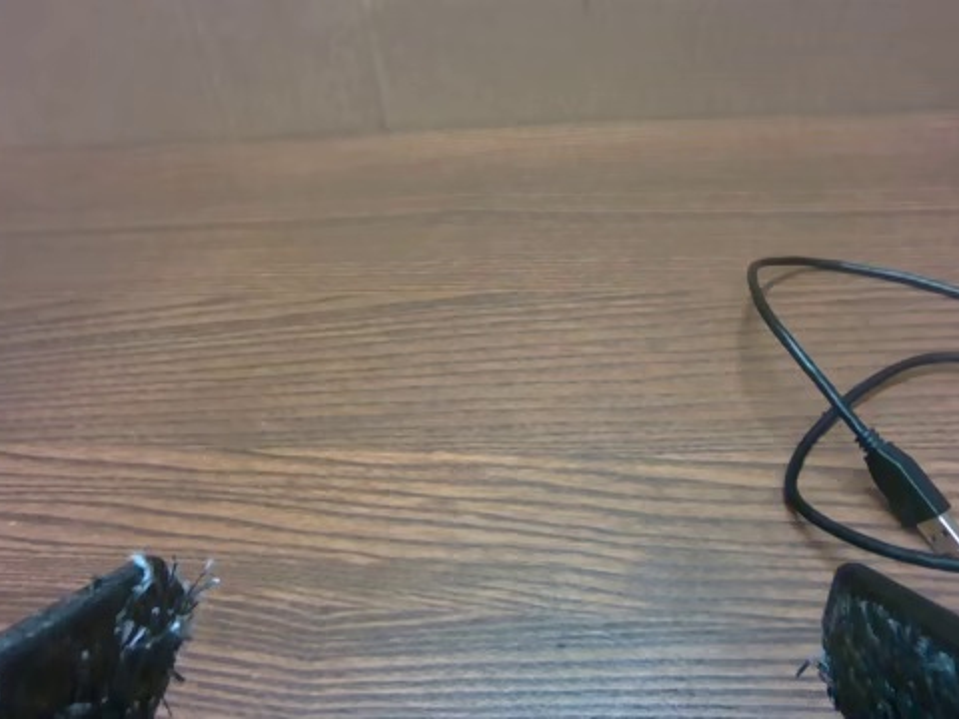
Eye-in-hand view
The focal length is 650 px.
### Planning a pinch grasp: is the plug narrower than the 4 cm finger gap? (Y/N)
Y

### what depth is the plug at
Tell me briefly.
From the lens, the plug is about 23.1 cm away.

